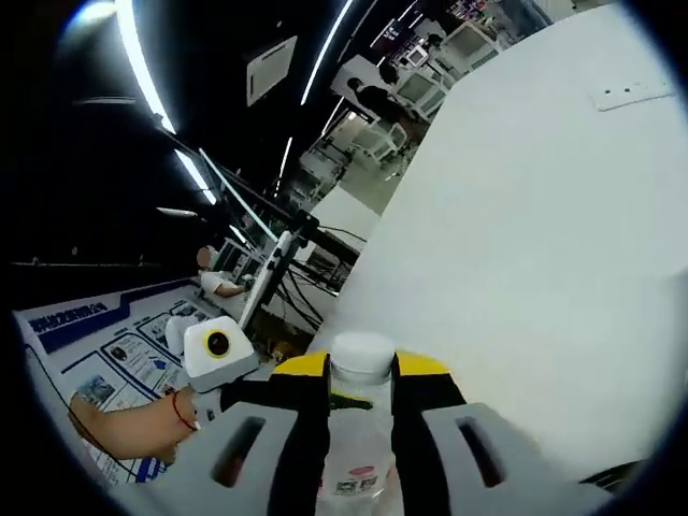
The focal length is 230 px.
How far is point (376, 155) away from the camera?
301.8 cm

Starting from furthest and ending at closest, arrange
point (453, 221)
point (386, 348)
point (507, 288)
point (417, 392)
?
point (453, 221)
point (507, 288)
point (386, 348)
point (417, 392)

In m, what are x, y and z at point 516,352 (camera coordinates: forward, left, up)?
(0.116, -0.110, -0.070)

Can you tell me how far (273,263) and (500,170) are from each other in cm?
36.6

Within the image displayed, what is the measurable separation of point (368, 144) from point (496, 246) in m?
3.12

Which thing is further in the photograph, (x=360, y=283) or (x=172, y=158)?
(x=172, y=158)

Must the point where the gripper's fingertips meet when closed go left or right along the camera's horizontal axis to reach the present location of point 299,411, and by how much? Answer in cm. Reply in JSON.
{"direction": "left", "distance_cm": 3.0}

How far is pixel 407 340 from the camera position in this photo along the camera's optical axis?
21.9 centimetres

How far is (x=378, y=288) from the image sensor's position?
33.4cm

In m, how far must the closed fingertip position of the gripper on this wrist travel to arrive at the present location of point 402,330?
0.12

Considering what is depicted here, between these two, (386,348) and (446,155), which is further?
(446,155)

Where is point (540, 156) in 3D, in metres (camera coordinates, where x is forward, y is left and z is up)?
(0.175, -0.206, 0.106)

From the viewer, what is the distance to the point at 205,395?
0.14 m

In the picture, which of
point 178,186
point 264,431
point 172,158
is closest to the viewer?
point 264,431

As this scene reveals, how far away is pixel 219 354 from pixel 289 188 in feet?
18.86

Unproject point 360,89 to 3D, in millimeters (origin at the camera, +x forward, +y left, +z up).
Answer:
(2616, -53, 2270)

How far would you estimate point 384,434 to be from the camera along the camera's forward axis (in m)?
0.16

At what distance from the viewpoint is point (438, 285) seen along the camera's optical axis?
231 millimetres

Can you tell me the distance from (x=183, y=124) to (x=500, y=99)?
3.19 meters

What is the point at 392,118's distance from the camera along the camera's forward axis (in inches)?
110.61

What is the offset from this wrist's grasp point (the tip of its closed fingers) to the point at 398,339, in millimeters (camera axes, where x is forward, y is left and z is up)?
(106, -34, -43)

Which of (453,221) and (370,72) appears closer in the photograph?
(453,221)

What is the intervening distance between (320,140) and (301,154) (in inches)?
24.08

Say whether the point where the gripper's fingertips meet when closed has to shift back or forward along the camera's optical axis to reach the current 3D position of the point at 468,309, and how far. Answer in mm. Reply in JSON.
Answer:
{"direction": "forward", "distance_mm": 51}

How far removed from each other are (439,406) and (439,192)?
1.098 feet

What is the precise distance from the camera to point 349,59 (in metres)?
4.23

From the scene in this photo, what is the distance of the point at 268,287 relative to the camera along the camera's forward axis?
0.38 metres
